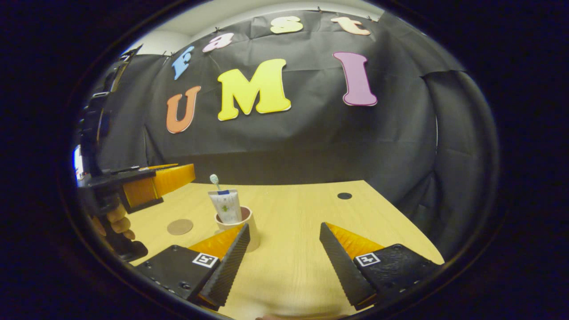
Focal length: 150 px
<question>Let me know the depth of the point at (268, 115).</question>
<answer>Approximately 565 mm</answer>
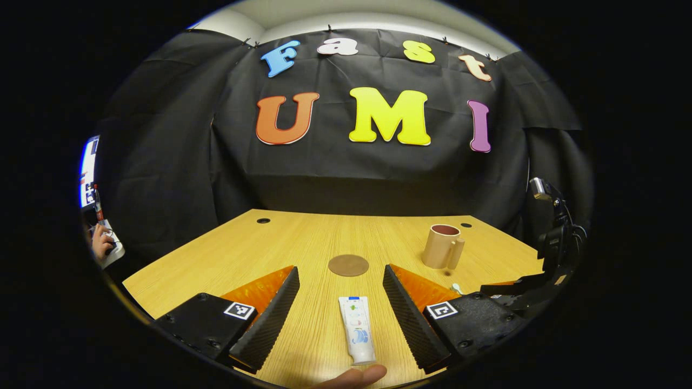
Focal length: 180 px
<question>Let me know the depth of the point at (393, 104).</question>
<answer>Approximately 621 mm</answer>
